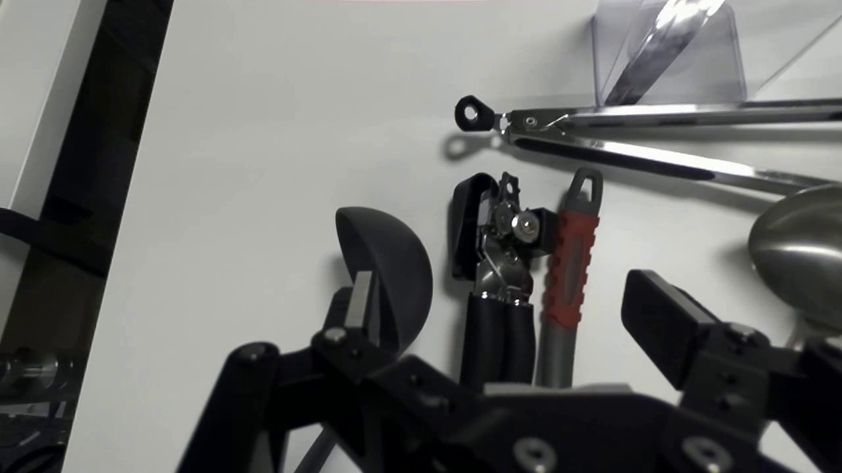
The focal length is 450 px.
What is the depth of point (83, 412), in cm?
29.8
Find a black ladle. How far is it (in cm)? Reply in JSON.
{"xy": [401, 263], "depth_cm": 22.2}
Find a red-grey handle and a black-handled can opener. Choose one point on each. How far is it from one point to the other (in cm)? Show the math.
Red-grey handle: at (571, 263), depth ~ 27.2 cm
Black-handled can opener: at (500, 276), depth ~ 26.2 cm
Gap in the image plane ~ 4.6 cm
Depth gap = 27.2 - 26.2 = 1.0 cm
Total distance = sqrt(gap in the image plane**2 + depth gap**2) = sqrt(4.6**2 + 1.0**2) = 4.7 cm
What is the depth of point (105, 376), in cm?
30.3
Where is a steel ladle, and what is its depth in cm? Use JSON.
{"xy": [802, 252], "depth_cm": 24.7}
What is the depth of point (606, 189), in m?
0.30
